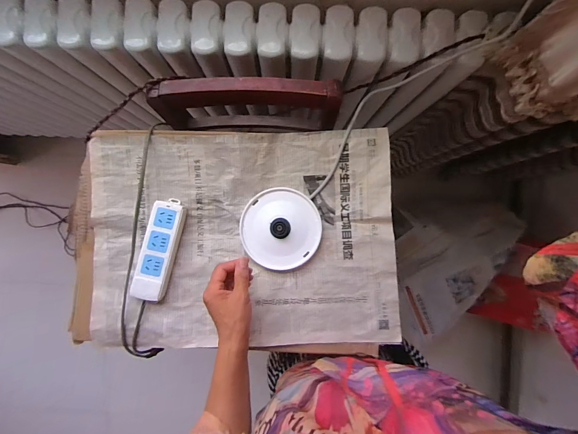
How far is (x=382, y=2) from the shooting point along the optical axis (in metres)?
0.52

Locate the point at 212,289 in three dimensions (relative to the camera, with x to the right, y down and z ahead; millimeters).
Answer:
(-109, 104, 415)

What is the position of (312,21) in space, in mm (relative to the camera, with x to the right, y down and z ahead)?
(41, -342, 506)

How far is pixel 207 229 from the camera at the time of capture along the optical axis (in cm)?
55.2

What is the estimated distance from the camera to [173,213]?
52.1 centimetres

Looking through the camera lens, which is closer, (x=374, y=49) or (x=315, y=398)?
(x=315, y=398)

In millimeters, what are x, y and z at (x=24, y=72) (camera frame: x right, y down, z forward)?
(-591, -322, 645)

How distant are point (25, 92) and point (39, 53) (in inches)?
12.24

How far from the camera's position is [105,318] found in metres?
0.53

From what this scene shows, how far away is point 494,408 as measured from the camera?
0.816ft

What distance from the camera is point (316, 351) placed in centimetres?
52.1

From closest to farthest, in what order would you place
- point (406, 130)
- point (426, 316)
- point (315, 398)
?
point (315, 398), point (406, 130), point (426, 316)

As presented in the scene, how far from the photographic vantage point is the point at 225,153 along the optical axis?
522 millimetres

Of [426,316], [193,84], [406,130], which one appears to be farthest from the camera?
[426,316]

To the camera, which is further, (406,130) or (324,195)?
(406,130)

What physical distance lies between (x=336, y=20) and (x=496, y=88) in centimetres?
32.6

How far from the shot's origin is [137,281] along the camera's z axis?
50.6 cm

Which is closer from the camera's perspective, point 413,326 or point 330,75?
point 330,75

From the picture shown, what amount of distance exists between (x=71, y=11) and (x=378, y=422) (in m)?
0.77

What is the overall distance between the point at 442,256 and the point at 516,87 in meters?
0.71

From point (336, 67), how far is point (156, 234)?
0.45m

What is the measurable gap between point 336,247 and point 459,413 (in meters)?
0.32

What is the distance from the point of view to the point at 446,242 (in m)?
1.06
